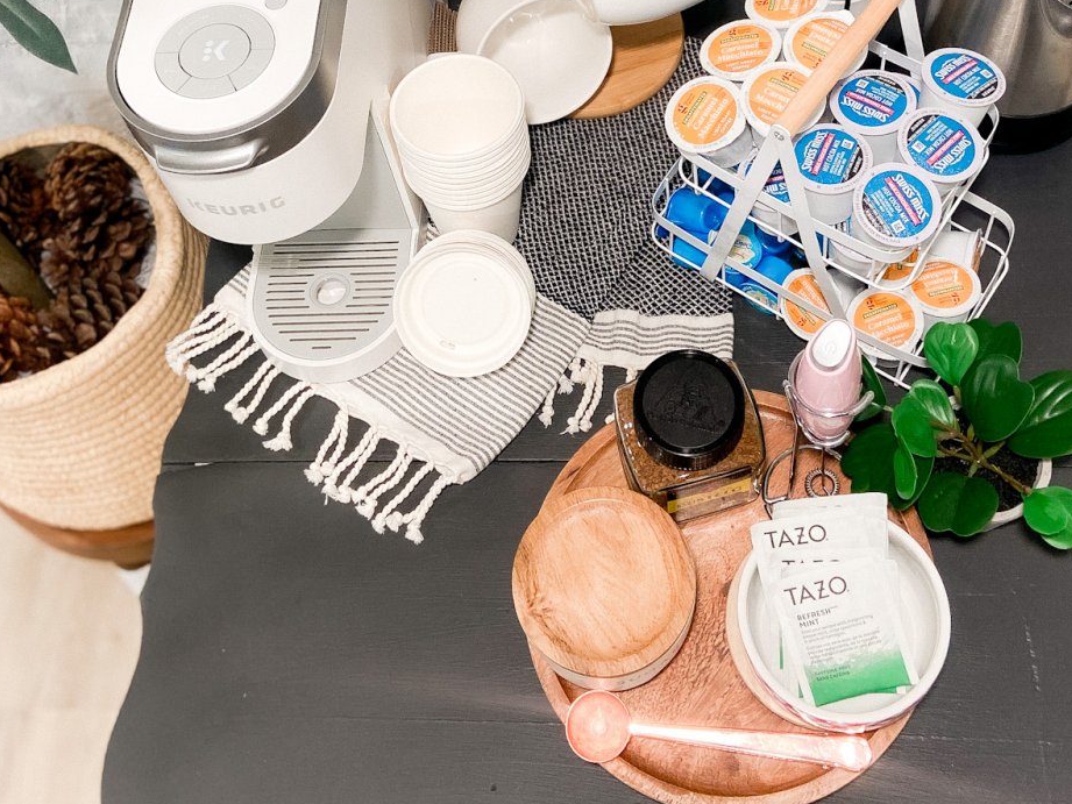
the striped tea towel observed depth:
105 centimetres
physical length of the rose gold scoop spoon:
16 centimetres
